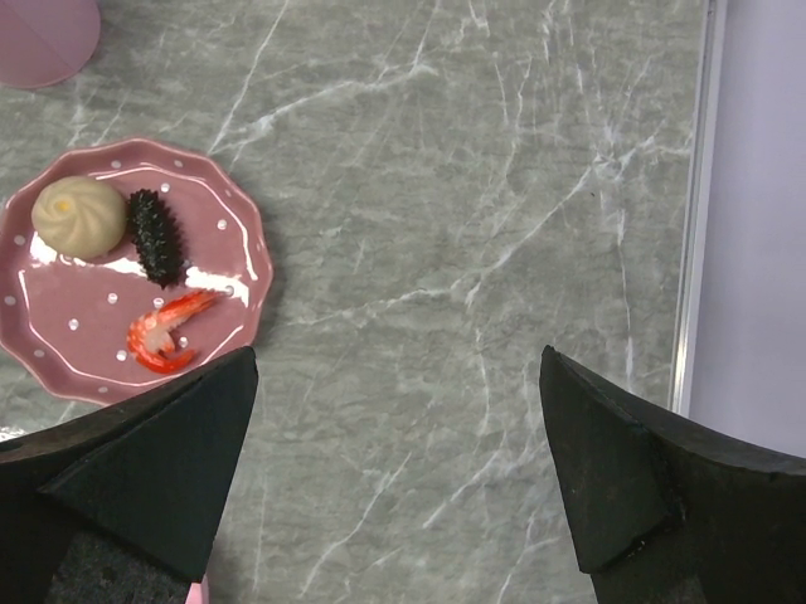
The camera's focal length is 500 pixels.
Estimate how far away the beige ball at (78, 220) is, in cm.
34.8
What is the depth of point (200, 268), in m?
0.371
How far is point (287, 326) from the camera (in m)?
0.384
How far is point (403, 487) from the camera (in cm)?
38.2
